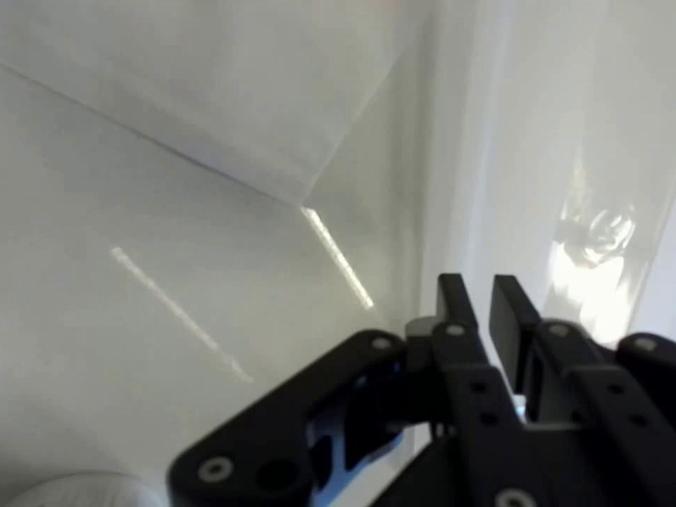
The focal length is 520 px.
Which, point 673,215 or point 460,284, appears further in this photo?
point 673,215

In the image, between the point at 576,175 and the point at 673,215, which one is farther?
the point at 673,215

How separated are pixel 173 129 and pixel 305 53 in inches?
1.74

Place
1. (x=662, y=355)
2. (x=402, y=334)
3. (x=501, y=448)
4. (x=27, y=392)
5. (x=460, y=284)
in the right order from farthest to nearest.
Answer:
(x=402, y=334) → (x=27, y=392) → (x=460, y=284) → (x=662, y=355) → (x=501, y=448)

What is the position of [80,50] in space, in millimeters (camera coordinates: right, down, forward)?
(-65, -52, 138)

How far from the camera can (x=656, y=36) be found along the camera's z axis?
0.585ft

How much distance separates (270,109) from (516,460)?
0.398 ft

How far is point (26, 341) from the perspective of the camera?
173 mm

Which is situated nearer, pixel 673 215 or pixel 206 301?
pixel 206 301

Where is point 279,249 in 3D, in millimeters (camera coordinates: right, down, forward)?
(-20, -1, 182)

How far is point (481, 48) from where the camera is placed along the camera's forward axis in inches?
6.39

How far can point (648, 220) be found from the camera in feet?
0.722

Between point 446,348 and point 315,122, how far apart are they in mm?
85

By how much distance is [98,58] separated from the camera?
5.51 inches

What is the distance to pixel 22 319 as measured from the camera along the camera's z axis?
6.65 inches

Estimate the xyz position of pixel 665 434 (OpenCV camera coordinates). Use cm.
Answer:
(5.4, 3.0, 8.0)

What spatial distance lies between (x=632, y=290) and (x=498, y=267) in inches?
3.31

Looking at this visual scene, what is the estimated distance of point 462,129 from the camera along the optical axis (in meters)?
0.173

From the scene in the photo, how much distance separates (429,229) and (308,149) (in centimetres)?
5.4

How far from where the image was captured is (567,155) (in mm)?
191

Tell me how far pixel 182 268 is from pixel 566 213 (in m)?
0.149

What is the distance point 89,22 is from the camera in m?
0.136

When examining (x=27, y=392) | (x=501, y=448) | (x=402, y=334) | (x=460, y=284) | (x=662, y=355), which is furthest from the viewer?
(x=402, y=334)
